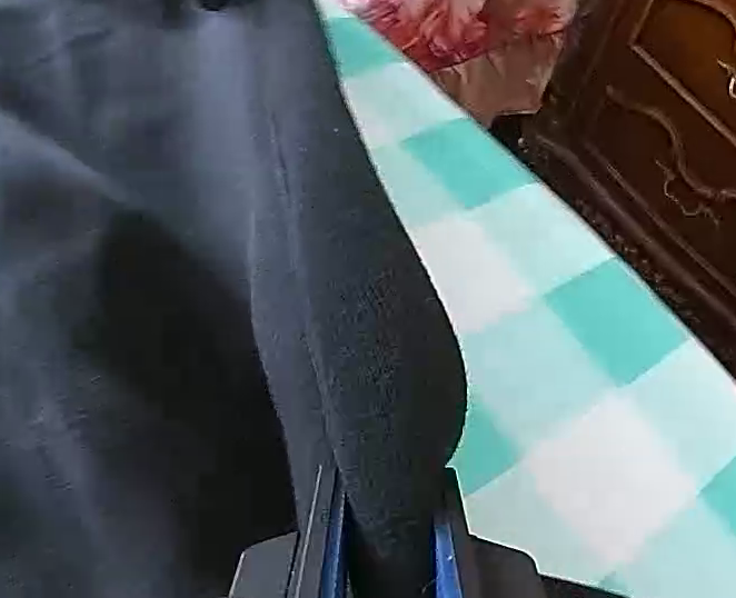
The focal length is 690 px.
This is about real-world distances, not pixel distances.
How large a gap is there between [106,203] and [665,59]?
784 mm

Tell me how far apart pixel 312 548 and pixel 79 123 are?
0.929 feet

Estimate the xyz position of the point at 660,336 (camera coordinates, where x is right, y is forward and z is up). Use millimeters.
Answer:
(138, 305, -17)

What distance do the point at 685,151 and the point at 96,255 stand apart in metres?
0.823

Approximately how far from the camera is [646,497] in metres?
0.257

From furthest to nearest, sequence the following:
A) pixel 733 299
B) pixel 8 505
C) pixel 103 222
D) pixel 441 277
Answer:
pixel 733 299
pixel 441 277
pixel 103 222
pixel 8 505

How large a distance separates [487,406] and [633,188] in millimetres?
794

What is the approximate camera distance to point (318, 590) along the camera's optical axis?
0.277 ft

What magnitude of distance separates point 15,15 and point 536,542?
412 mm

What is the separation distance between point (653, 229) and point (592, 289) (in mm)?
724

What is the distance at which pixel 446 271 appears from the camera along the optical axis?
309mm

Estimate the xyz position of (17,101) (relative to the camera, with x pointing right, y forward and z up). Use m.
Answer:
(-0.182, 0.314, 0.104)

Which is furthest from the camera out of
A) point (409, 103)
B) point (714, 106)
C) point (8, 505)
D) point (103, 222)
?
point (714, 106)

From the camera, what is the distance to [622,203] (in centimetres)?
98.5

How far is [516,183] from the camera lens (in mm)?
348

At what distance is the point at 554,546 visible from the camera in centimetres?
24.2

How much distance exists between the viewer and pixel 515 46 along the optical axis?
2.943 feet

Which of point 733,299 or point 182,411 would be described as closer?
point 182,411

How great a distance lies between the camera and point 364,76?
1.256 feet

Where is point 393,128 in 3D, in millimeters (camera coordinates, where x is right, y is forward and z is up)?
(13, 359, 91)

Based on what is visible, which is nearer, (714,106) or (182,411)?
(182,411)

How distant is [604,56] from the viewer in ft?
2.917

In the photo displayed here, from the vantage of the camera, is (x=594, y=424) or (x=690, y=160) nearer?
(x=594, y=424)
